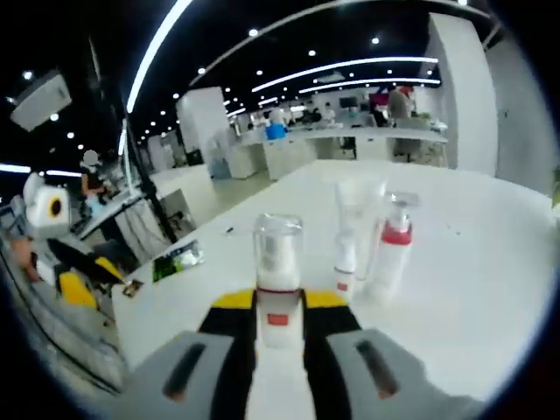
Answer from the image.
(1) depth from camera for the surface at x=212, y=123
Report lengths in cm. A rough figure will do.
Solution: 399 centimetres
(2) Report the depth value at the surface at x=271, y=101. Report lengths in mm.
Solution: 5271 millimetres
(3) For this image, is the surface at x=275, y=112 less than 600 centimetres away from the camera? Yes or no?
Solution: yes
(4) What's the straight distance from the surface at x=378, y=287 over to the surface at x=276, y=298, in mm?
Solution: 178 millimetres
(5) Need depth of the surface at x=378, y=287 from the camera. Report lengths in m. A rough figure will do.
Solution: 0.21 metres
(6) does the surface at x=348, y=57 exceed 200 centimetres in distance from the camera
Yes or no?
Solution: yes
